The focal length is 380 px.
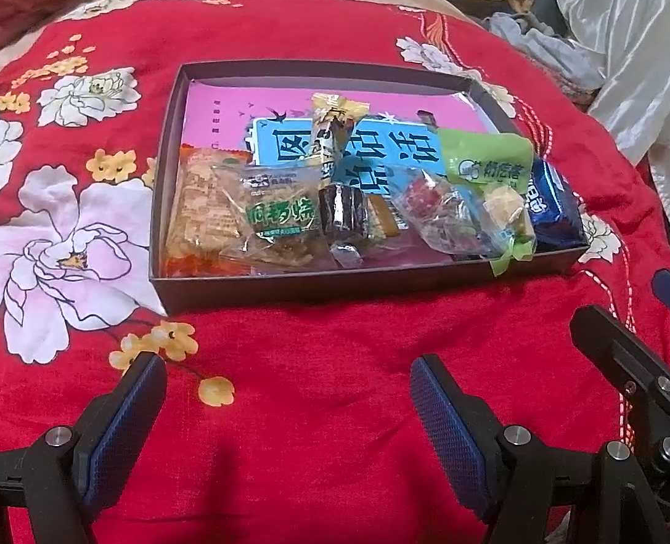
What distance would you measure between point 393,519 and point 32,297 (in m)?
0.226

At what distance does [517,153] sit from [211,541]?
281mm

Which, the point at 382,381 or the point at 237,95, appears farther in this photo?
the point at 237,95

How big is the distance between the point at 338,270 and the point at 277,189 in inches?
2.07

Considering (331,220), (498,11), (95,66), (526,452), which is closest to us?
(526,452)

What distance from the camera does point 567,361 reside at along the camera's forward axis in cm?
22.2

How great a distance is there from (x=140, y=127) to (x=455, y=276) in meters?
0.256

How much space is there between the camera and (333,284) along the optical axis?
0.198 m

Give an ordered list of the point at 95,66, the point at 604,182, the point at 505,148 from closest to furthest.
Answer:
the point at 505,148, the point at 95,66, the point at 604,182

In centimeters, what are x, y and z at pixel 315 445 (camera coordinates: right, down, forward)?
(-0.8, 8.4, 17.2)

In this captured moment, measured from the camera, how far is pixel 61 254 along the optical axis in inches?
7.91

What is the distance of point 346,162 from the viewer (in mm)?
280

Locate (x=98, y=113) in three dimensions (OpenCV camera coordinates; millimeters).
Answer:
(-190, -130, 246)

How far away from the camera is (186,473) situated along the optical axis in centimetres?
15.1

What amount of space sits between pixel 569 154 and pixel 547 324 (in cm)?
23.4

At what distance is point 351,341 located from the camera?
0.664 ft

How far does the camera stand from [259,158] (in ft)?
0.883

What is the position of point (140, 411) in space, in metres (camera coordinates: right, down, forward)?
(-0.053, 0.040, 0.091)

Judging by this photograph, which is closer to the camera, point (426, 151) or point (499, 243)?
point (499, 243)

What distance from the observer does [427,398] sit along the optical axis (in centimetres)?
10.5

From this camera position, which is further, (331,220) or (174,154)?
(174,154)

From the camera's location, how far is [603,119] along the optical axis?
1128 millimetres

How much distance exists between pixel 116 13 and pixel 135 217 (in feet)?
1.389
